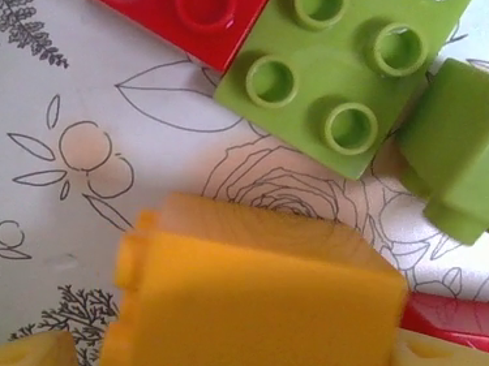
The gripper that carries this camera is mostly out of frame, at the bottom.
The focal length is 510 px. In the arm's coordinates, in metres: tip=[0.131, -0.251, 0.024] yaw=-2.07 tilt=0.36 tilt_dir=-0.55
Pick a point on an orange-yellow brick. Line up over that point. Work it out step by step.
Orange-yellow brick: at (256, 322)
Going straight down, the gripper lands at: (217, 351)
Offset right in the picture ≈ 0.005 m
Offset up in the picture ≈ 0.014 m
Picture right, in the arm's axes = (cos(yaw), sin(yaw)) = (cos(-2.07), sin(-2.07)) = (-0.479, -0.878)
Picture up, in the arm's axes = (-sin(yaw), cos(yaw)) = (0.878, -0.479)
Move = offset right × picture right + offset up × picture up = 0.005 × (-0.479, -0.878) + 0.014 × (0.878, -0.479) = (0.010, -0.011) m
Goal = tip + move = (0.131, -0.251) + (0.010, -0.011) = (0.141, -0.262) m
Length of the move = √(0.010² + (-0.011)²) = 0.015 m
Already lined up (within 0.02 m)? 0.015 < 0.02, so yes
